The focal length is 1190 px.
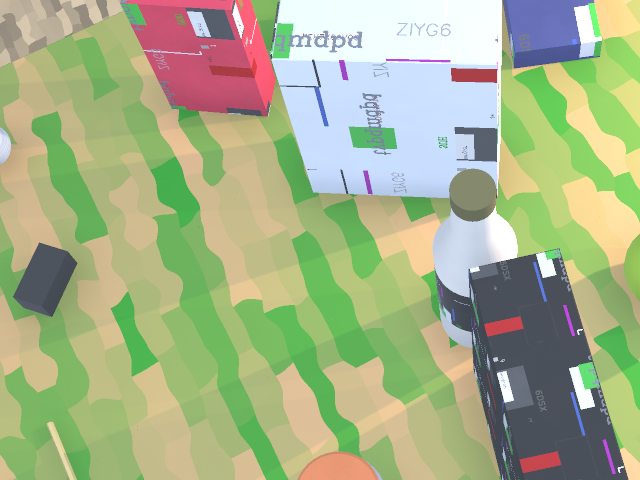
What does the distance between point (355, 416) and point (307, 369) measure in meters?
0.056

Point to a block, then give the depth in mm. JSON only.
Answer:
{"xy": [45, 279], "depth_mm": 1009}

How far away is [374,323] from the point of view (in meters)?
0.982

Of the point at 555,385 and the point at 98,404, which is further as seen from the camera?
the point at 98,404

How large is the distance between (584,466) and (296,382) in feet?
1.055

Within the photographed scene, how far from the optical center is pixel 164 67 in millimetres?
1023

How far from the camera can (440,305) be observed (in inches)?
36.56

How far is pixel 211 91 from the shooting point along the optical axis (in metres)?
1.048

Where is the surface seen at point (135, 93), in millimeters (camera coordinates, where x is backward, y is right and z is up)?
(-1104, -171, 136)

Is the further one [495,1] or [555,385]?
[495,1]

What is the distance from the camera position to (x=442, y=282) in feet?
2.836

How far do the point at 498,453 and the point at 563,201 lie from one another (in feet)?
0.781

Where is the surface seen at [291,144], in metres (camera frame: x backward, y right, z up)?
(-1.060, -0.025, 0.085)

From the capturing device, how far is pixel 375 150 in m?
0.952

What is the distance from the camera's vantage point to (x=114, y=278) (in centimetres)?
103.0

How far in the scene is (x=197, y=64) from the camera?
39.71 inches

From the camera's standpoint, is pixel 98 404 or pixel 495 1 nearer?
pixel 495 1

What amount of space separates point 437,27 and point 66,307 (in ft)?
1.350
